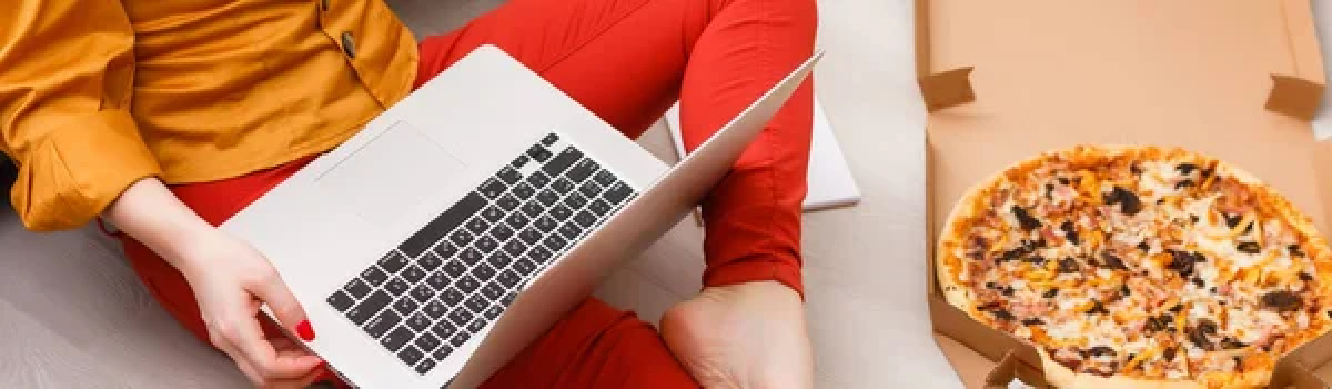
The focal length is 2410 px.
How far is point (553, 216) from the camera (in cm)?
217.1
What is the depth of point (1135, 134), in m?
2.729
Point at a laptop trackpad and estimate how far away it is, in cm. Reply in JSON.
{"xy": [391, 174], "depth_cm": 219.1}
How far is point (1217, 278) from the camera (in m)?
2.528
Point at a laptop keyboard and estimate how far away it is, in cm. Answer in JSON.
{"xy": [480, 254], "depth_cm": 214.3}
